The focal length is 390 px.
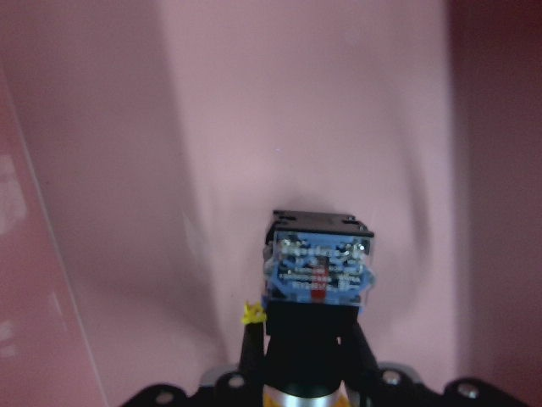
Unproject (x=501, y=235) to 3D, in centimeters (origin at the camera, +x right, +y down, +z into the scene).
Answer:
(9.4, 1.2, 16.0)

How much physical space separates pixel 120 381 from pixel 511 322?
0.570ft

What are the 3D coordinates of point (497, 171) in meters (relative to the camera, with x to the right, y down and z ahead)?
(0.088, -0.013, 0.153)

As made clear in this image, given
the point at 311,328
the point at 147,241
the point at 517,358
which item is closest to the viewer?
the point at 311,328

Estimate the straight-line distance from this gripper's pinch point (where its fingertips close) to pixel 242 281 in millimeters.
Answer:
36

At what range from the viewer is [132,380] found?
173mm

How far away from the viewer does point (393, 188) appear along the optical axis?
0.505 feet

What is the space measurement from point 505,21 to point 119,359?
0.660 feet

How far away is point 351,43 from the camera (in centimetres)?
13.9

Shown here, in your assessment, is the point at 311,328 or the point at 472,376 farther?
the point at 472,376

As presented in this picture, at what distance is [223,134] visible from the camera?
0.146 meters

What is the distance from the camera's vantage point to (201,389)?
11.8 cm

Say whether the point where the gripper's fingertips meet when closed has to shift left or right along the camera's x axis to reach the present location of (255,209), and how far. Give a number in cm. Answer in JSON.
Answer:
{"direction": "left", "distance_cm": 1.9}

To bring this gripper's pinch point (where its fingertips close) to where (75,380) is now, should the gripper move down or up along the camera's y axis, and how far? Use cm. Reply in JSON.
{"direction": "down", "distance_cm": 2.0}

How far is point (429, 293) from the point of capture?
16.7 centimetres

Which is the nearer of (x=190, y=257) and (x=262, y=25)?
(x=262, y=25)

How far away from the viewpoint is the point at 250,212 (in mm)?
154

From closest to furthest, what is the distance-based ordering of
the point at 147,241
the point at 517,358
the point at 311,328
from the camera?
the point at 311,328 < the point at 147,241 < the point at 517,358

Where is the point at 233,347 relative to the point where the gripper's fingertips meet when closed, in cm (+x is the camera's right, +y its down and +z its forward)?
(-2.9, 0.4, 1.0)

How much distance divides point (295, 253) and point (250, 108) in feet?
0.182

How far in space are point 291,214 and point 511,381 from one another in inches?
5.21

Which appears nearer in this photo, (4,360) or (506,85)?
(506,85)

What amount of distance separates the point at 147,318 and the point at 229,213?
5.8 cm

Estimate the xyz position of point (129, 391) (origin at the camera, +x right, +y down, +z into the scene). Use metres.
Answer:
(-0.064, 0.083, 0.175)

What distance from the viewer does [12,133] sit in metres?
0.143

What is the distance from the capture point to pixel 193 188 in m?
0.151

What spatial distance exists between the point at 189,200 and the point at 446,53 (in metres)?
0.109
